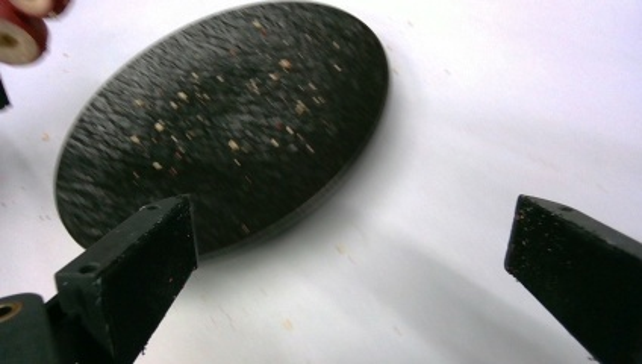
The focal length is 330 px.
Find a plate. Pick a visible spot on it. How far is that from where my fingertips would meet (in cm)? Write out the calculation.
Where the fingertips would meet: pixel (346, 201), depth ~ 11.2 cm
Plate: pixel (227, 114), depth ~ 21.0 cm
Forward = object depth - fingertip depth = 21.0 - 11.2 = 9.8 cm
Right of the fingertips ~ -6.8 cm
Down from the fingertips ~ -4.9 cm
Distance = sqrt(forward**2 + right**2 + down**2) = sqrt(9.8**2 + (-6.8)**2 + (-4.9)**2) = 12.9 cm
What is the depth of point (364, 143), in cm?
15.3
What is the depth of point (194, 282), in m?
0.16
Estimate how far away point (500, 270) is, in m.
0.13
